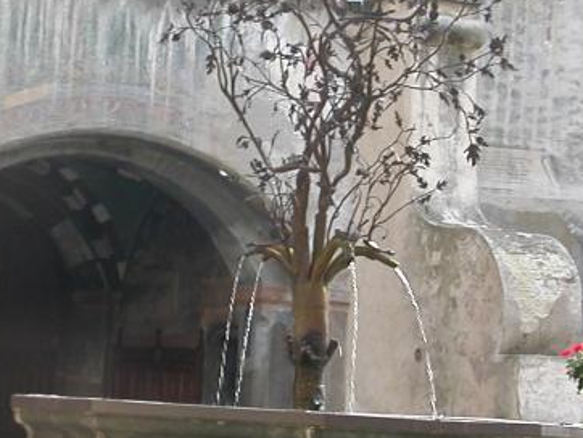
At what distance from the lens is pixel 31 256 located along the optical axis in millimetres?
23266

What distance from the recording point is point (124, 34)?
736 inches

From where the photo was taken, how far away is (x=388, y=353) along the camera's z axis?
18.7 metres

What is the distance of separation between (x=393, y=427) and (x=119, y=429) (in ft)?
3.60

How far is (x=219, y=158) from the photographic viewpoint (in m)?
18.9

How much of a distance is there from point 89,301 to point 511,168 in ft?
13.6

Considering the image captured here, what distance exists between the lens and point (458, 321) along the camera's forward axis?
59.4 ft

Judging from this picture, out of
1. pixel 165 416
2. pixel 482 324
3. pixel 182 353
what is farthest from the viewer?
pixel 182 353

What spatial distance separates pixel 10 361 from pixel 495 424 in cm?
1494

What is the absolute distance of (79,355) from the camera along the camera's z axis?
22839 millimetres

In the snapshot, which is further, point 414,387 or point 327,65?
point 414,387

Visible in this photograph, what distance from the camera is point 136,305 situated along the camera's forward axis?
2203cm

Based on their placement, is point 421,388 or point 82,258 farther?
point 82,258

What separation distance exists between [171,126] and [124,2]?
1022 millimetres

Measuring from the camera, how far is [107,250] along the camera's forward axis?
22.3 metres

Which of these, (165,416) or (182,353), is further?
(182,353)

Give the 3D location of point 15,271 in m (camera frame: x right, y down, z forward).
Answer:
(-2.68, 0.51, 23.58)

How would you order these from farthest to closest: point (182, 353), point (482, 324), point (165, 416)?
point (182, 353)
point (482, 324)
point (165, 416)

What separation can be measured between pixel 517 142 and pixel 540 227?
829mm

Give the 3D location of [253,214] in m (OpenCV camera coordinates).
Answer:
(-0.30, -0.03, 19.49)

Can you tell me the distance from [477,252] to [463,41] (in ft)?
5.47

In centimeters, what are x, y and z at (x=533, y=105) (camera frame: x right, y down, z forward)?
(229, -107, 2285)

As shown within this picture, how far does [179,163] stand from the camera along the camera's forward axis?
19.2 metres
